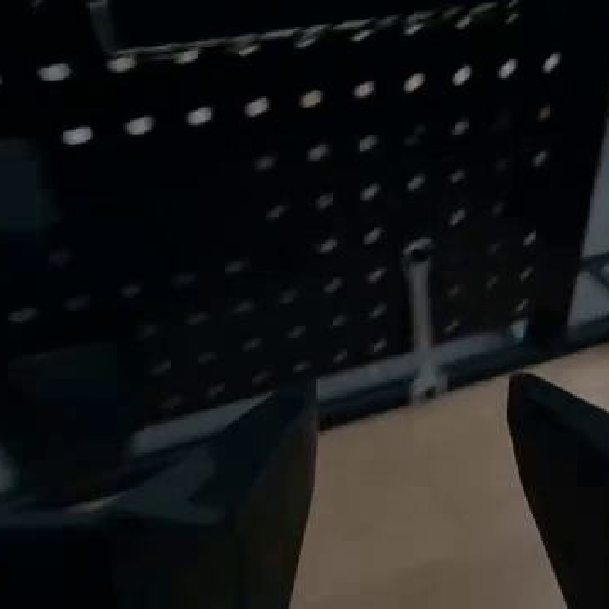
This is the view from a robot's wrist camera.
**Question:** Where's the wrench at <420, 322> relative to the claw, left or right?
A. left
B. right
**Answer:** B. right

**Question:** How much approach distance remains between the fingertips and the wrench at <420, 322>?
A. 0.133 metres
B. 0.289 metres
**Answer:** B. 0.289 metres

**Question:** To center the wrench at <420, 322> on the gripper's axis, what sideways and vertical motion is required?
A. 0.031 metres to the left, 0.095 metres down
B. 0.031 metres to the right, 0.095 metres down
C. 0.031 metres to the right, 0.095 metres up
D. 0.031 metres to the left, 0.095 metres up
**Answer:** B. 0.031 metres to the right, 0.095 metres down

